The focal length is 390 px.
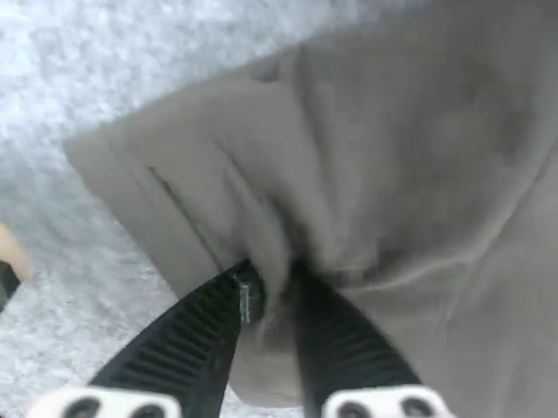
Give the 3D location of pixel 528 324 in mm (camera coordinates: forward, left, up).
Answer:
(127, -78, -37)

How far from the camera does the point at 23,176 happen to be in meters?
0.107

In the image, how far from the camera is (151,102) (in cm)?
9.3

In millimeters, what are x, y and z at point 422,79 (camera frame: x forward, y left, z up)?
(87, -30, 29)

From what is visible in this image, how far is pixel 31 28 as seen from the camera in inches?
3.37

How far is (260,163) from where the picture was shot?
9.8 centimetres

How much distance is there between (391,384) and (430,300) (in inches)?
1.90

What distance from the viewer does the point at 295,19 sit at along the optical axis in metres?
0.083

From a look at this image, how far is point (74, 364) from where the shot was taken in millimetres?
155

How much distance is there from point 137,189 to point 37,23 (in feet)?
0.140

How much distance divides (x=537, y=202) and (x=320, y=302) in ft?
0.203

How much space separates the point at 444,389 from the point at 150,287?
114 millimetres

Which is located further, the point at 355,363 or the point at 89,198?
the point at 89,198

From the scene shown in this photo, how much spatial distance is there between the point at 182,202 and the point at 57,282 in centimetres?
5.9

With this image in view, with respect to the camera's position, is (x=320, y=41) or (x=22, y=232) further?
(x=22, y=232)

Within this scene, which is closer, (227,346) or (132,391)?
(132,391)

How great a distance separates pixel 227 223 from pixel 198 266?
0.019 metres

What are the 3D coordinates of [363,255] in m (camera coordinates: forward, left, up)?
(0.115, -0.022, -0.014)

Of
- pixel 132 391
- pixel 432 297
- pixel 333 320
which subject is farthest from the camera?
pixel 432 297

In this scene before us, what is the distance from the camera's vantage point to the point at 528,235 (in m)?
0.107

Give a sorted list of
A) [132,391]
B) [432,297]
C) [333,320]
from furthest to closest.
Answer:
[432,297] > [333,320] > [132,391]

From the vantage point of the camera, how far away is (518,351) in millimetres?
135

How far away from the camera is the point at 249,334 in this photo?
131 millimetres
